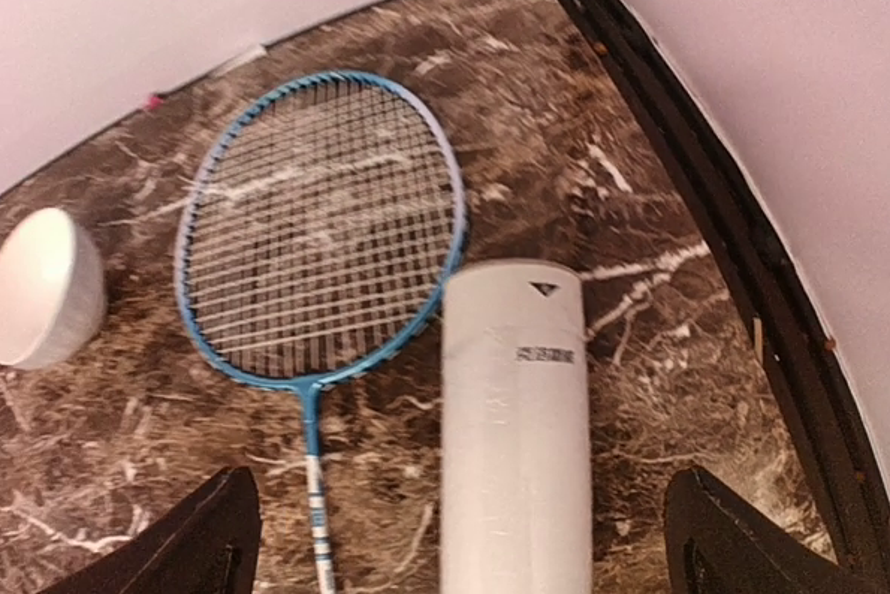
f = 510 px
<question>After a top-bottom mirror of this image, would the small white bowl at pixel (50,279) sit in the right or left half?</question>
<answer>left</answer>
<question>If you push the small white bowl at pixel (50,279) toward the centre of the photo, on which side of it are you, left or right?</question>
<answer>left</answer>
